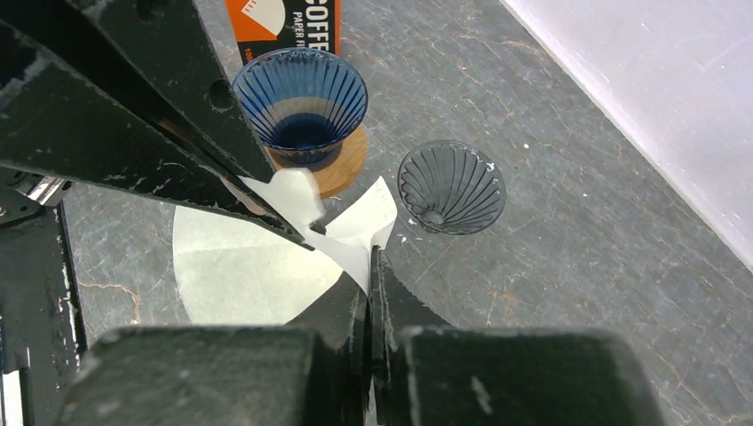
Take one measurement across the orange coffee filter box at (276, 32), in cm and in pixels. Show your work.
Physical size ≈ 13.3 cm
Endpoints: (234, 32), (338, 32)
Apparent size = 338 - 234 = 104 px
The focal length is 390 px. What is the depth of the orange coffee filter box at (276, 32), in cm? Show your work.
Depth = focal length × physical size / apparent size = 390 × 13.3 / 104 = 49.9 cm
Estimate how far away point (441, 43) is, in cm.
60.0
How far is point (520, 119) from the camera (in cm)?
54.2
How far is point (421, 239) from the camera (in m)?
0.443
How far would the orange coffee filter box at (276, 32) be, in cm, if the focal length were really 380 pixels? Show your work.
Depth = focal length × physical size / apparent size = 380 × 13.3 / 104 = 48.6 cm
